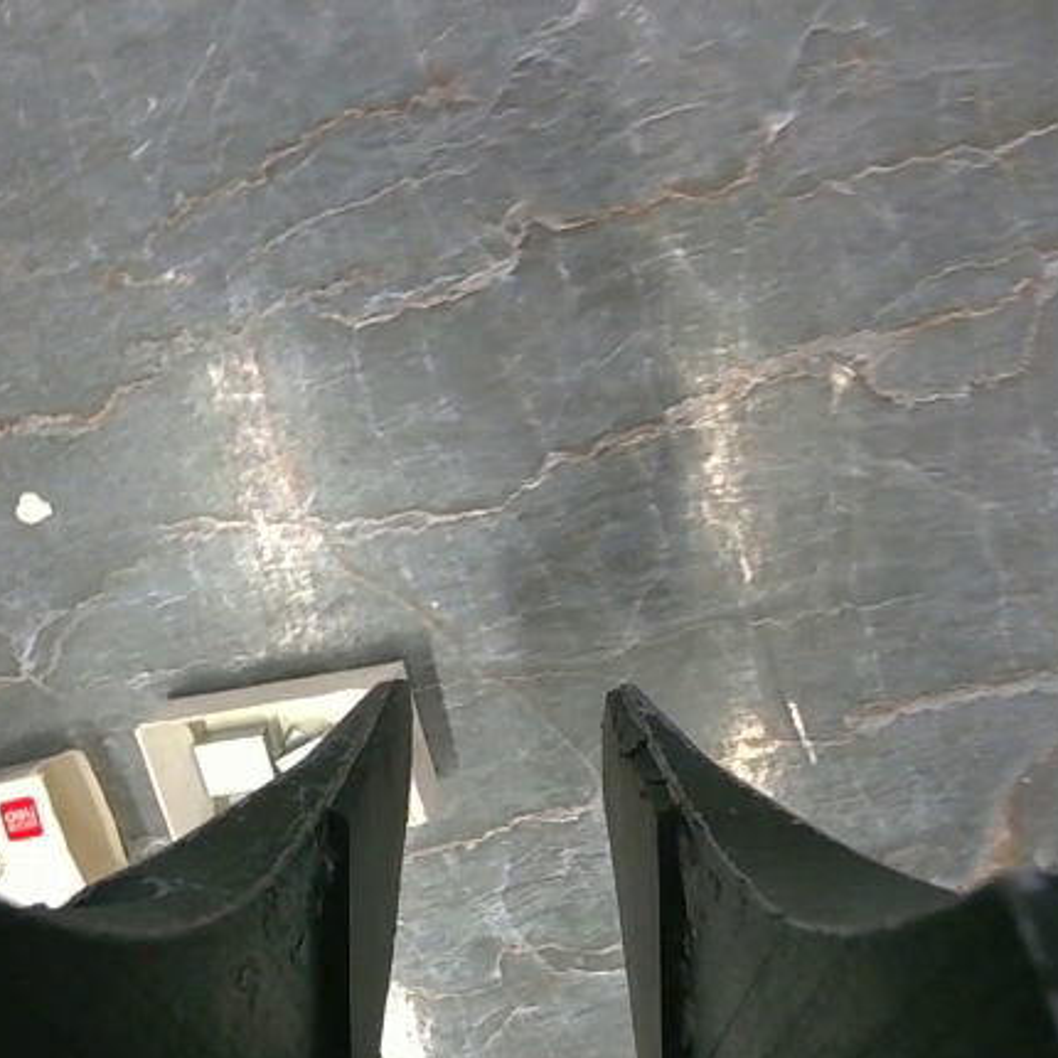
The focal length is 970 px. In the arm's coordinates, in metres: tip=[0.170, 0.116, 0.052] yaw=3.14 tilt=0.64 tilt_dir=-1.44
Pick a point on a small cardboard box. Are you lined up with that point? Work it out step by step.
Small cardboard box: pixel (25, 835)
Going straight down, the gripper lands at: (526, 626)
Gap right in the image ≈ -0.100 m
Gap up in the image ≈ -0.040 m
Image right, in the arm's axes = (cos(yaw), sin(yaw)) = (cos(3.14), sin(3.14)) = (-1.000, 0.002)
Image up, in the arm's axes = (-sin(yaw), cos(yaw)) = (-0.002, -1.000)
Move = gap right × image right + gap up × image up = -0.100 × (-1.000, 0.002) + (-0.040) × (-0.002, -1.000) = (0.100, 0.040) m
Goal = tip + move = (0.170, 0.116) + (0.100, 0.040) = (0.270, 0.156) m
Length of the move = √(0.100² + 0.040²) = 0.108 m
Lined up (within 0.02 m)? 0.108 ≥ 0.02, so no
